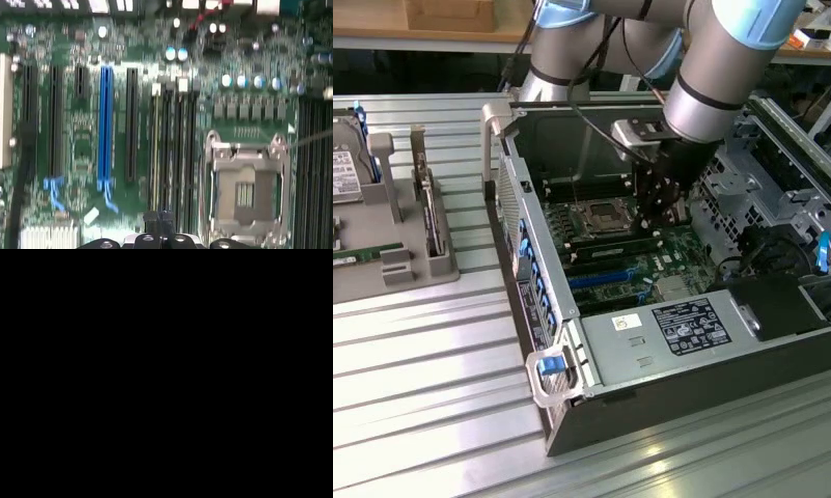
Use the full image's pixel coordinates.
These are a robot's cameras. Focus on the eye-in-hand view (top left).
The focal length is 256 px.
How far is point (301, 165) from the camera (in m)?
0.210
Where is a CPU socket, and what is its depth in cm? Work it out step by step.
Position in the image: (247, 191)
Endpoints: (210, 192), (289, 192)
Size in the image = 289 - 210 = 79 px
Real size ≈ 6.7 cm
Depth = focal length × real size / size in the image = 256 × 6.7 / 79 = 21.7 cm
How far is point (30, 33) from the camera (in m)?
0.206
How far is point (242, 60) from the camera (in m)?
0.212
